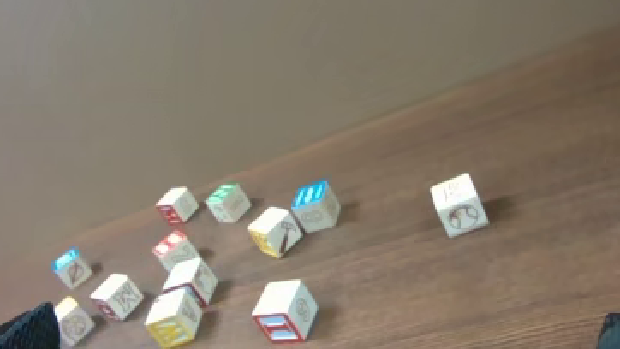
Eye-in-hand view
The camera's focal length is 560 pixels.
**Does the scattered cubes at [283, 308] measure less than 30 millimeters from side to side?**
no

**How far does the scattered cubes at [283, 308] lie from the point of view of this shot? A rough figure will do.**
Approximately 0.37 meters.

